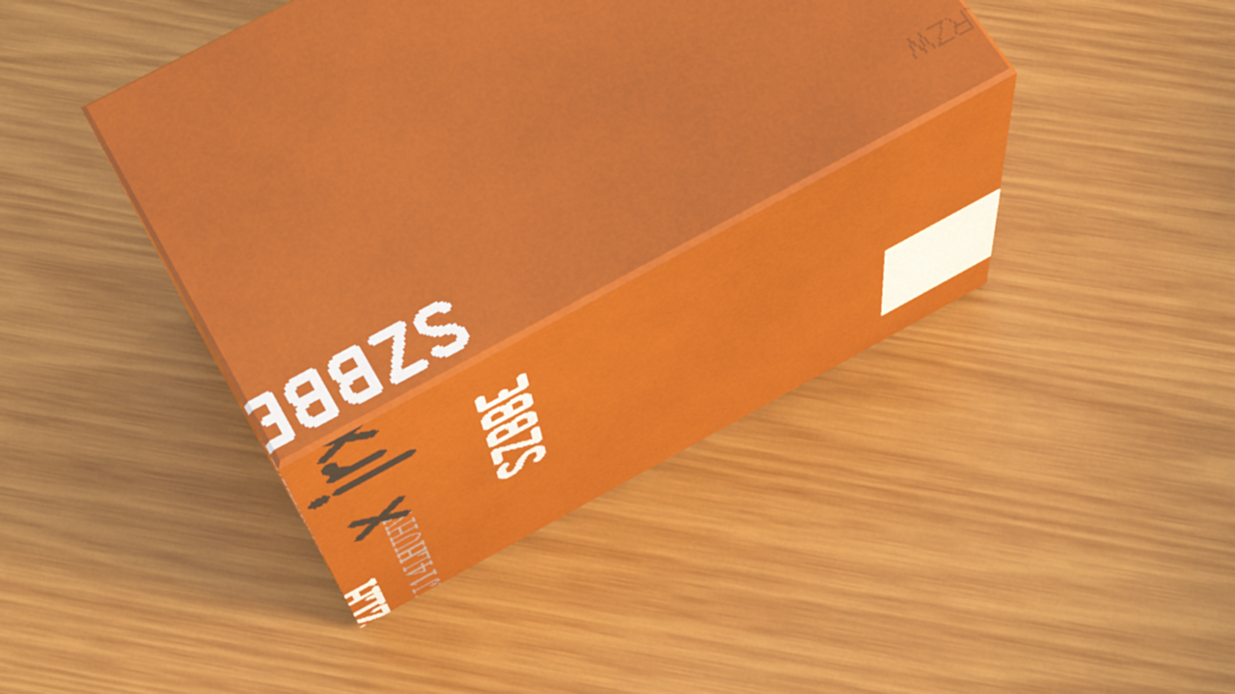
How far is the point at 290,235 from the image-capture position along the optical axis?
364mm

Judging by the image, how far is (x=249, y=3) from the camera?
46.5 centimetres

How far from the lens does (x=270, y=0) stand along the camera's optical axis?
0.47 m

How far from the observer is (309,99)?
0.37m

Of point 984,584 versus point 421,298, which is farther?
point 984,584

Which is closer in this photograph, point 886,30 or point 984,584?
point 886,30

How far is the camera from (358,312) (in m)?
0.36

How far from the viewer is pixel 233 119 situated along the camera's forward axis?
37.3cm

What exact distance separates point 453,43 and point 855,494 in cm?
10.3

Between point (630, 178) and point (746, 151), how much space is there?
0.02 m

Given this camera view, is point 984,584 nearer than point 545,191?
No

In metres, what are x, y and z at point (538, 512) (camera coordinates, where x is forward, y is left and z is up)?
(0.413, 0.013, -0.027)

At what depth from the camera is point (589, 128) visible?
0.37 meters

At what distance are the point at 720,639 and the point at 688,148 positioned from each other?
0.09 m

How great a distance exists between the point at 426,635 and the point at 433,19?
0.10m

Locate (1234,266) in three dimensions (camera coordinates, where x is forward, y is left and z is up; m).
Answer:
(0.431, -0.104, 0.014)

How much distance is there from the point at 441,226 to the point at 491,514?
59 mm

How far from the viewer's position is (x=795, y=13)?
1.225ft

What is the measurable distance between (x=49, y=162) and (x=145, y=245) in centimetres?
2.5

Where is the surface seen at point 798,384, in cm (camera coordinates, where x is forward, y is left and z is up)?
(42.5, -3.0, -0.6)

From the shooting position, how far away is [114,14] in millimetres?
466
